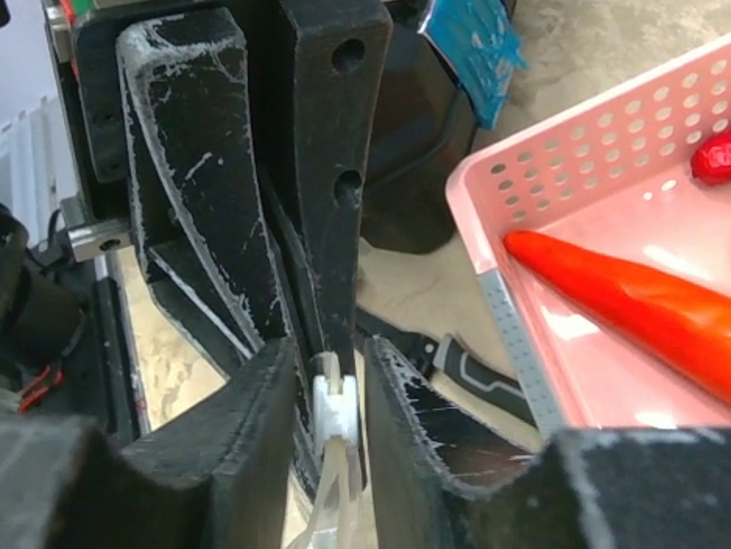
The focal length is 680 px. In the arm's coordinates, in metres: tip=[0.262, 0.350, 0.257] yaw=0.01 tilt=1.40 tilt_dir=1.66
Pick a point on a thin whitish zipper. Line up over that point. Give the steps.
Thin whitish zipper: pixel (334, 406)
Spot straight below the gripper: (532, 532)
Offset right in the image ~ -0.007 m
Offset up in the image ~ -0.005 m, ignoring height (the point only appears above the landing spot because of the viewpoint)
Image right, in the arm's axes = (cos(yaw), sin(yaw)) = (cos(0.01), sin(0.01)) = (1.000, 0.010)
Image up, in the arm's axes = (-sin(yaw), cos(yaw)) = (-0.010, 1.000)
Move = offset right * image right + offset up * image up = -0.007 * (1.000, 0.010) + (-0.005) * (-0.010, 1.000) = (-0.007, -0.005) m
Goal = tip + move = (0.262, 0.350) + (-0.007, -0.005) = (0.255, 0.345) m
Distance to move = sqrt((-0.007)**2 + (-0.005)**2) = 0.009 m
Already lined up (within 0.02 m)? 0.009 < 0.02, so yes
